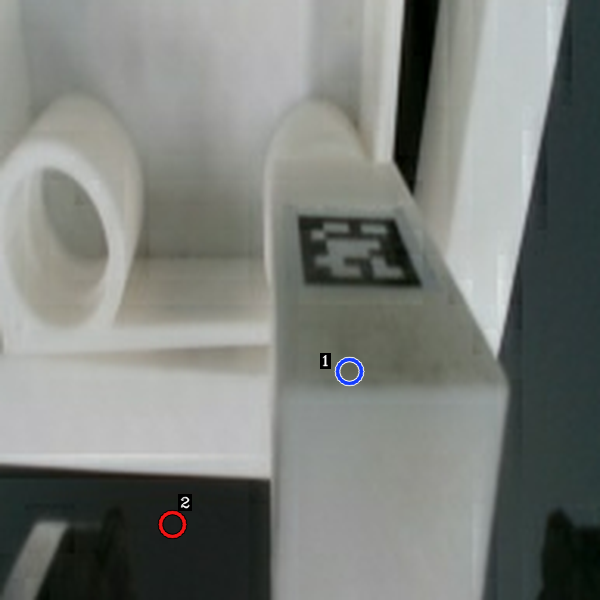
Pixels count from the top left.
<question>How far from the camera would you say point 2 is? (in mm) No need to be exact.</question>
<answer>approx. 186 mm</answer>
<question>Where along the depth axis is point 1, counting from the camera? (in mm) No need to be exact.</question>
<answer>approx. 65 mm</answer>
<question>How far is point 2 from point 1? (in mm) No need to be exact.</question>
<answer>approx. 139 mm</answer>
